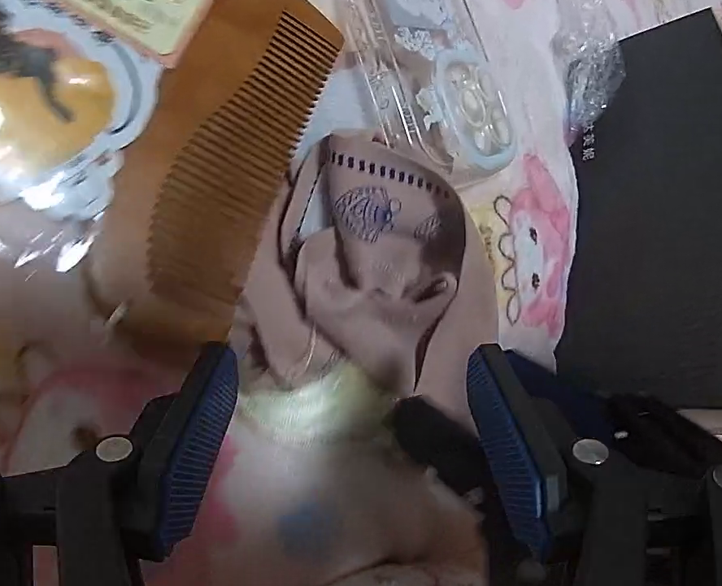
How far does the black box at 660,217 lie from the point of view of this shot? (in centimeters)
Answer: 22.7
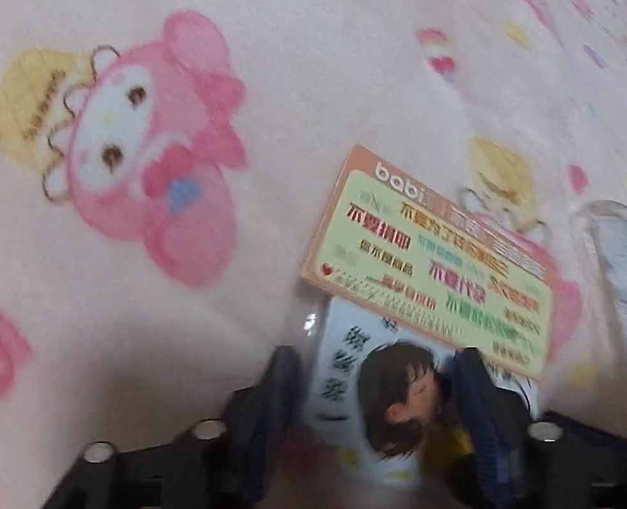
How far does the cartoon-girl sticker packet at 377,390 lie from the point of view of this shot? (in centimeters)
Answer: 10.8
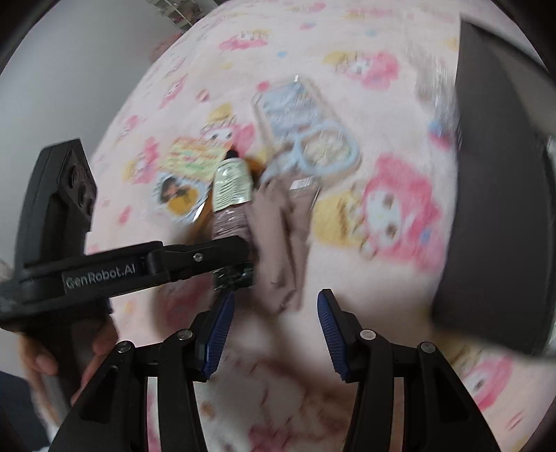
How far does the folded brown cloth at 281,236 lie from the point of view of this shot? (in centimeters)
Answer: 15.5
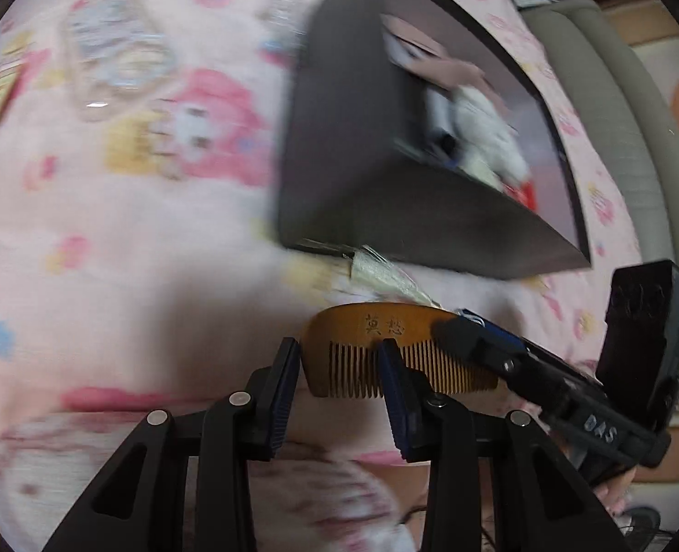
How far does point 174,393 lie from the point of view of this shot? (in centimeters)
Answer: 11.6
